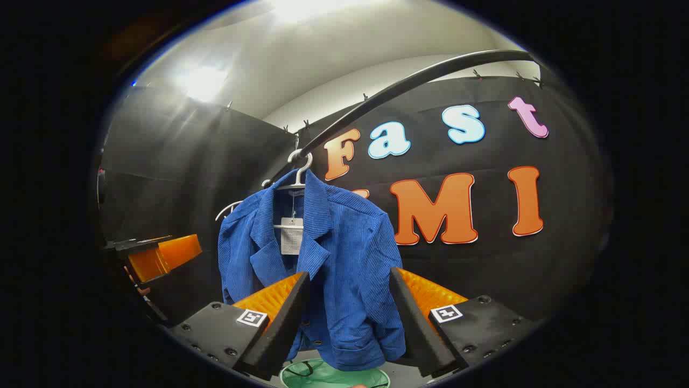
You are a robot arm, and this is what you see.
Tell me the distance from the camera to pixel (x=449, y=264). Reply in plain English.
The image puts pixel (x=449, y=264) at a depth of 21.6 inches.
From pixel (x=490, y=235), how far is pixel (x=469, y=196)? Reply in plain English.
The segment joining pixel (x=490, y=235) and pixel (x=469, y=196) has a length of 7.9 inches.
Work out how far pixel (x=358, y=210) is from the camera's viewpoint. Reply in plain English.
Pixel (x=358, y=210) has a depth from the camera of 13.1 inches.
